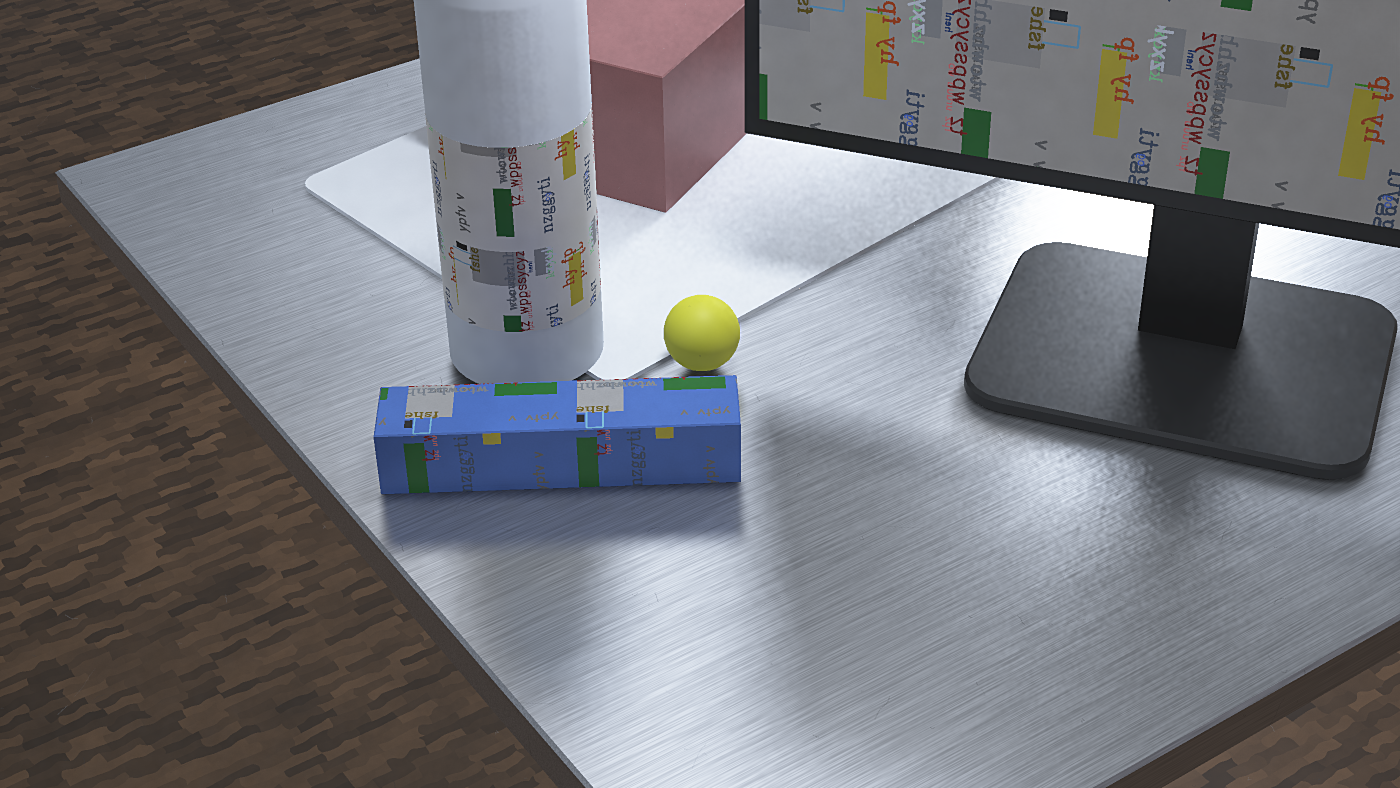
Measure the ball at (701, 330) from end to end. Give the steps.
True span ≈ 4.2 cm
Opposite edges: (701, 294), (701, 370)
Span in the image = 370 - 294 = 76 px
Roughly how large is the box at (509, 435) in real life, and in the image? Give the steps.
True span ≈ 18.8 cm
Opposite edges: (374, 440), (740, 428)
Span in the image = √((740 - 374)² + (440 - 428)²) = 366 px
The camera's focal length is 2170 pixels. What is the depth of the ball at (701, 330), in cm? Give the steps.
Distance = focal length × true span / span in the image = 2170 × 4.2 / 76 = 119.9 cm
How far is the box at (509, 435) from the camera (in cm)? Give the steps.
Distance = focal length × true span / span in the image = 2170 × 18.8 / 366 = 111.5 cm
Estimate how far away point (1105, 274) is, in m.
1.28
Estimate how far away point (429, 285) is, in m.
1.29
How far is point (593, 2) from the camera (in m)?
1.38
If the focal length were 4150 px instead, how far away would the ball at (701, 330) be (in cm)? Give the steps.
Distance = focal length × true span / span in the image = 4150 × 4.2 / 76 = 229.3 cm
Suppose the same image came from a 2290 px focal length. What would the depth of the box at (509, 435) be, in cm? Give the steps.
Distance = focal length × true span / span in the image = 2290 × 18.8 / 366 = 117.6 cm
